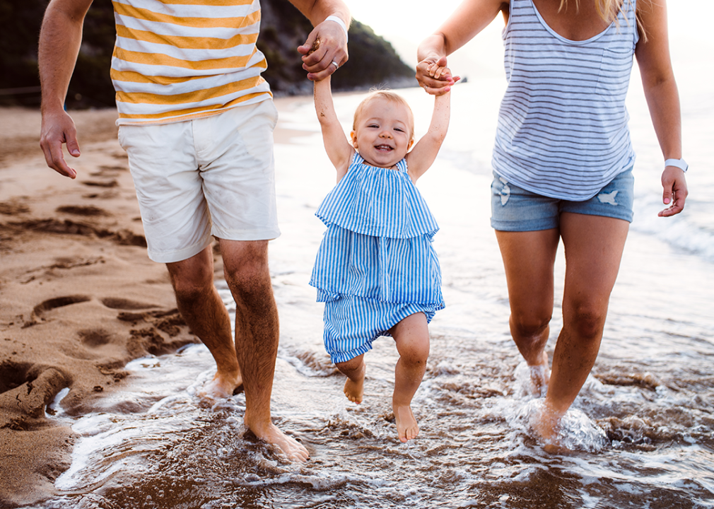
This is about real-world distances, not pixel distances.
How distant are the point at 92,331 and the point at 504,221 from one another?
2.33 metres

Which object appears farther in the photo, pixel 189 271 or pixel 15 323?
pixel 15 323

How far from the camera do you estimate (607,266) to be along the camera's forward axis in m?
2.25

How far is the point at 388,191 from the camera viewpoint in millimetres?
2230

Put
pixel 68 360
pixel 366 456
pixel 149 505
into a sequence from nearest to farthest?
pixel 149 505, pixel 366 456, pixel 68 360

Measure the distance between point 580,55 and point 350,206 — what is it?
107cm

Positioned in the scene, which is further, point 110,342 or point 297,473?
point 110,342

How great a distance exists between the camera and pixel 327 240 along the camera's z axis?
2.27 m

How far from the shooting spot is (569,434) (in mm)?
2441

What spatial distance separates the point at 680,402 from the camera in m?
2.75

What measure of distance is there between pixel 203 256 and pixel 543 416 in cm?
166

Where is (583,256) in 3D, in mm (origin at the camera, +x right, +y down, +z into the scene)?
(921, 10, 2291)

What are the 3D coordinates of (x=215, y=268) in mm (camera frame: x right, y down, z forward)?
(-1148, 112, 4590)

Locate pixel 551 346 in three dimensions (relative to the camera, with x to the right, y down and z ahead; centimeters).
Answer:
(115, 54, 335)

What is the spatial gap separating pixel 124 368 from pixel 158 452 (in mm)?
826

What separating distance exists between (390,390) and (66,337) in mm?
1769

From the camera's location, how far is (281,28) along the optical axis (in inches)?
2021

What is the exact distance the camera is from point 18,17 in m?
27.2

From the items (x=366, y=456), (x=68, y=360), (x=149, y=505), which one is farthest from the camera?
(x=68, y=360)

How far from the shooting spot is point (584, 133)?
226 cm

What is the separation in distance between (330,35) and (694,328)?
2.98 meters

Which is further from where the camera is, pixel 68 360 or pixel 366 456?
pixel 68 360

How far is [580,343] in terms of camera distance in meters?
2.34
